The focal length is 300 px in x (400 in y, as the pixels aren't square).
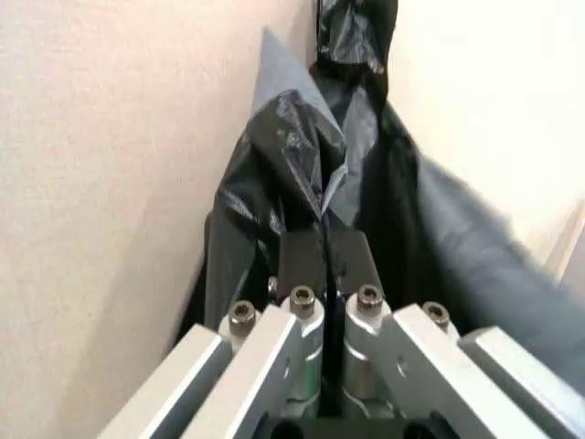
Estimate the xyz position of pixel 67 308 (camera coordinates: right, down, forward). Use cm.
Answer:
(-18.5, 5.1, 23.7)

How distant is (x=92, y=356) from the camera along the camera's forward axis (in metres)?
0.258

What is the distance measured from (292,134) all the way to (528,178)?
1.649ft

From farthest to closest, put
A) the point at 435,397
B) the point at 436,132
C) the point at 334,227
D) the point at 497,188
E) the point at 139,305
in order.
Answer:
the point at 497,188 → the point at 436,132 → the point at 139,305 → the point at 334,227 → the point at 435,397

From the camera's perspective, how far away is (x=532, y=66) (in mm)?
383

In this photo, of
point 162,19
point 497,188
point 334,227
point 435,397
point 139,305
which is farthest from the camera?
point 497,188

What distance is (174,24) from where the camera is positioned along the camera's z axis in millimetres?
208

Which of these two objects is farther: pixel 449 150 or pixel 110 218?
pixel 449 150

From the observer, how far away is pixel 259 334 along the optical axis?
0.077 m

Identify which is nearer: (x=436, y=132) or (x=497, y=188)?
(x=436, y=132)

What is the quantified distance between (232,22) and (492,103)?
13.17 inches

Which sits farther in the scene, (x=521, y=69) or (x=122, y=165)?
(x=521, y=69)

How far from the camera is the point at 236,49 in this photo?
0.230 meters

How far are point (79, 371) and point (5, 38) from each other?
0.200 meters

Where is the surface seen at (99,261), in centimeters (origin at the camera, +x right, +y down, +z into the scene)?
(-15.8, 2.2, 23.6)

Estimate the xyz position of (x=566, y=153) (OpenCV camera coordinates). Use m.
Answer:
(0.445, -0.088, 0.484)

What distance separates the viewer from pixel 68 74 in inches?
7.55

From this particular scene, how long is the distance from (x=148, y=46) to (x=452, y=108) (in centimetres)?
32.1

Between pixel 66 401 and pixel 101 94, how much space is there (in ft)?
0.681

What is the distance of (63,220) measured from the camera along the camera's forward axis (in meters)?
0.217

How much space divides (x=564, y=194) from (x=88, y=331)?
0.718m

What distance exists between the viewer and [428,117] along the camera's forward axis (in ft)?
1.104

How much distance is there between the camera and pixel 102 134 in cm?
21.0
